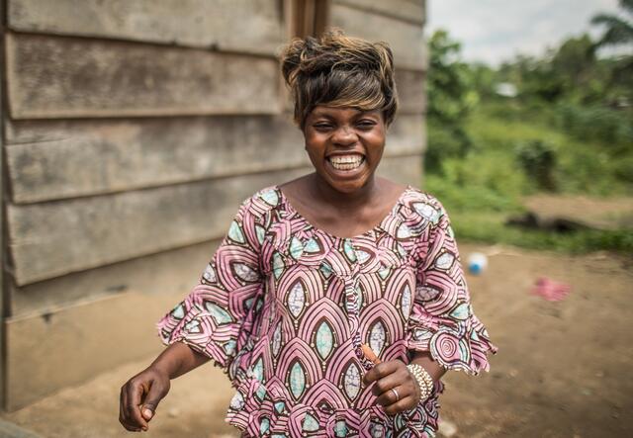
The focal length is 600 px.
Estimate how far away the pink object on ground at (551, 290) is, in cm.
510.2
